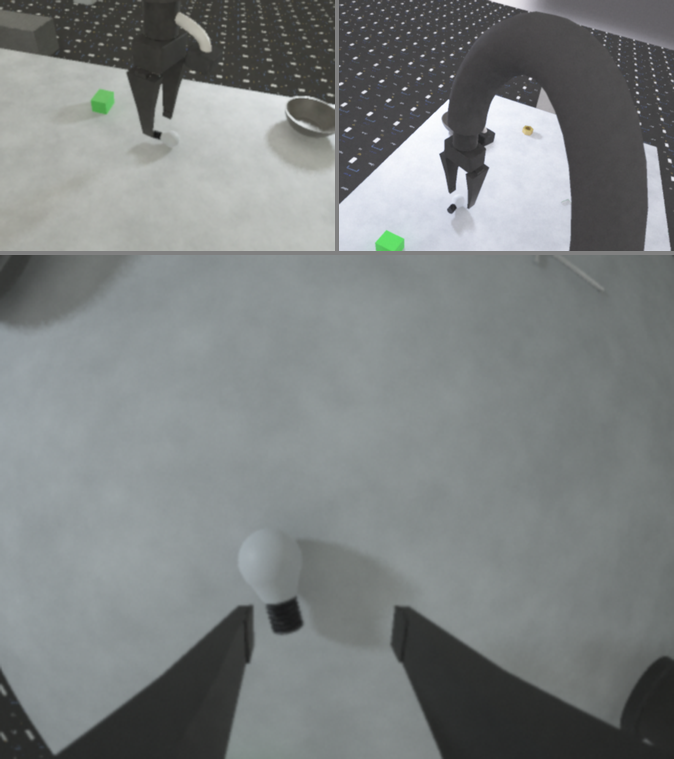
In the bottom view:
In the direction the gripper is pointing, how far off is the bulb?

1 inch.

What distance lies between the hex key and the tips of the gripper?

12 inches.

Tell me whether the bulb sits left of the fingers.

Yes.

